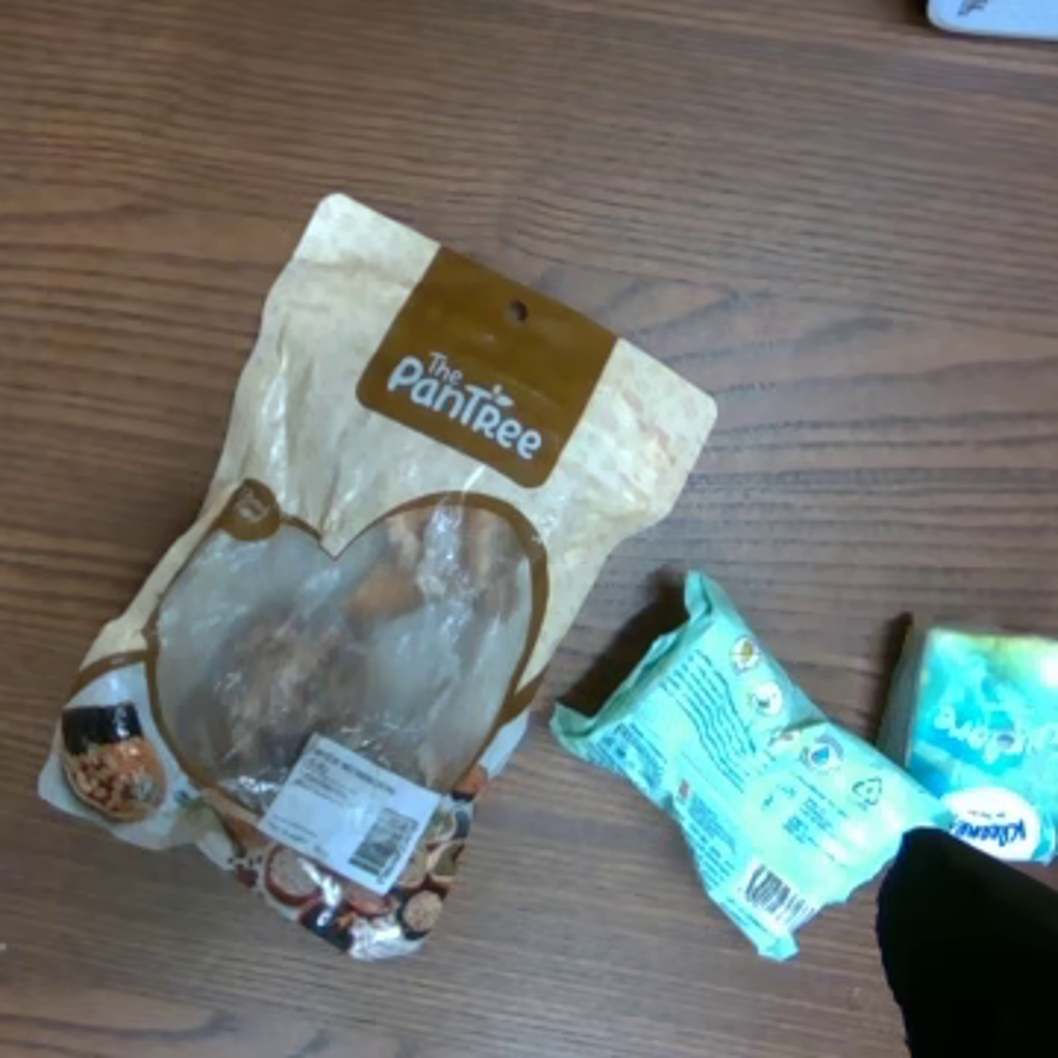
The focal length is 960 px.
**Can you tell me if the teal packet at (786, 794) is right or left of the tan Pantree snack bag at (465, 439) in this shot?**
right

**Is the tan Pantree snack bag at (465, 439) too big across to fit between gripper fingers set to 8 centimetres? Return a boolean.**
true

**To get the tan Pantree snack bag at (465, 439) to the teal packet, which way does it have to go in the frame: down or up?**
down

